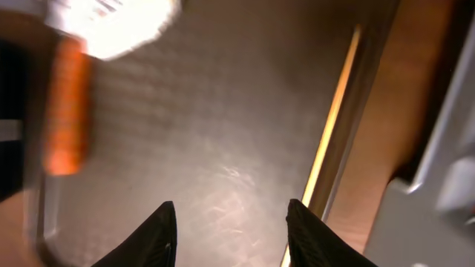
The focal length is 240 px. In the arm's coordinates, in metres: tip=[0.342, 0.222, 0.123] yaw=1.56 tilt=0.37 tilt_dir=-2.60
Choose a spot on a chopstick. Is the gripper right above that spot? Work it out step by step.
Chopstick: pixel (328, 133)
Where the gripper would land: (263, 154)
Gap right in the image ≈ 0.055 m
Gap up in the image ≈ 0.022 m
Image right, in the arm's axes = (cos(yaw), sin(yaw)) = (cos(1.56), sin(1.56)) = (0.011, 1.000)
Image up, in the arm's axes = (-sin(yaw), cos(yaw)) = (-1.000, 0.011)
Move = gap right × image right + gap up × image up = 0.055 × (0.011, 1.000) + 0.022 × (-1.000, 0.011) = (-0.021, 0.055) m
Goal = tip + move = (0.342, 0.222) + (-0.021, 0.055) = (0.321, 0.277) m
Distance to move = √((-0.021)² + 0.055²) = 0.059 m
Lined up (within 0.02 m)? 0.059 ≥ 0.02, so no
